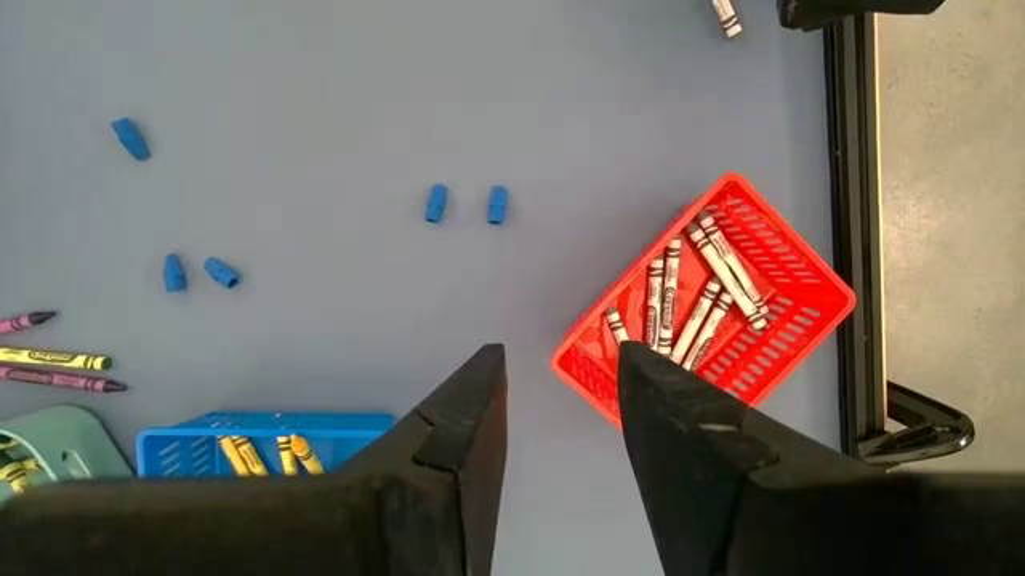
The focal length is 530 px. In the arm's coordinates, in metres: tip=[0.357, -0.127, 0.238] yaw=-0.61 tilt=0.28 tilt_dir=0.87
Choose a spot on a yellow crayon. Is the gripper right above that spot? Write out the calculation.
Yellow crayon: at (29, 359)
Spot straight below the gripper: (518, 281)
Offset right in the picture ≈ -0.318 m
Offset up in the picture ≈ -0.049 m
Picture right, in the arm's axes = (cos(yaw), sin(yaw)) = (cos(-0.61), sin(-0.61)) = (0.820, -0.573)
Picture up, in the arm's axes = (-sin(yaw), cos(yaw)) = (0.573, 0.820)
Move = offset right × picture right + offset up × picture up = -0.318 × (0.820, -0.573) + (-0.049) × (0.573, 0.820) = (-0.289, 0.142) m
Target = tip + move = (0.357, -0.127) + (-0.289, 0.142) = (0.068, 0.015) m
Length of the move = √((-0.289)² + 0.142²) = 0.322 m
Lined up (within 0.02 m)? 0.322 ≥ 0.02, so no
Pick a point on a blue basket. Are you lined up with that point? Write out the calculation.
Blue basket: at (180, 453)
Spot straight below the gripper: (518, 281)
Offset right in the picture ≈ -0.213 m
Offset up in the picture ≈ -0.105 m
Picture right, in the arm's axes = (cos(yaw), sin(yaw)) = (cos(-0.61), sin(-0.61)) = (0.820, -0.573)
Picture up, in the arm's axes = (-sin(yaw), cos(yaw)) = (0.573, 0.820)
Move = offset right × picture right + offset up × picture up = -0.213 × (0.820, -0.573) + (-0.105) × (0.573, 0.820) = (-0.235, 0.036) m
Target = tip + move = (0.357, -0.127) + (-0.235, 0.036) = (0.122, -0.091) m
Length of the move = √((-0.235)² + 0.036²) = 0.238 m
Lined up (within 0.02 m)? 0.238 ≥ 0.02, so no
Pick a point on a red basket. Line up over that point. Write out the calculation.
Red basket: at (753, 357)
Spot straight below the gripper: (518, 281)
Offset right in the picture ≈ 0.149 m
Offset up in the picture ≈ -0.048 m
Picture right, in the arm's axes = (cos(yaw), sin(yaw)) = (cos(-0.61), sin(-0.61)) = (0.820, -0.573)
Picture up, in the arm's axes = (-sin(yaw), cos(yaw)) = (0.573, 0.820)
Move = offset right × picture right + offset up × picture up = 0.149 × (0.820, -0.573) + (-0.048) × (0.573, 0.820) = (0.095, -0.125) m
Target = tip + move = (0.357, -0.127) + (0.095, -0.125) = (0.452, -0.252) m
Length of the move = √(0.095² + (-0.125)²) = 0.157 m
Already lined up (within 0.02 m)? 0.157 ≥ 0.02, so no
